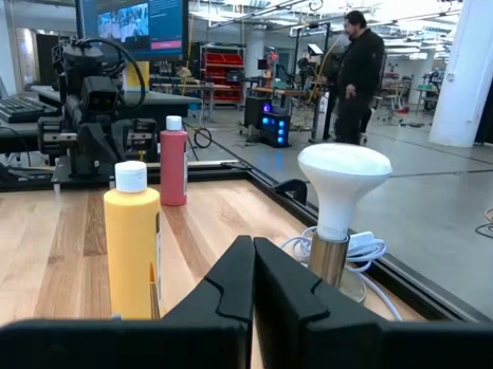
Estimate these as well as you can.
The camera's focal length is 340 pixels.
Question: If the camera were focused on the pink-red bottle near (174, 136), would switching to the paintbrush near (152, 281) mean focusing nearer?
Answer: Yes.

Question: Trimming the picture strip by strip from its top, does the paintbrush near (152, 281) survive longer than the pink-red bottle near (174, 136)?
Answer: Yes.

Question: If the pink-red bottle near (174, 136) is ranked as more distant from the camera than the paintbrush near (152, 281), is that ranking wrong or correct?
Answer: Correct.

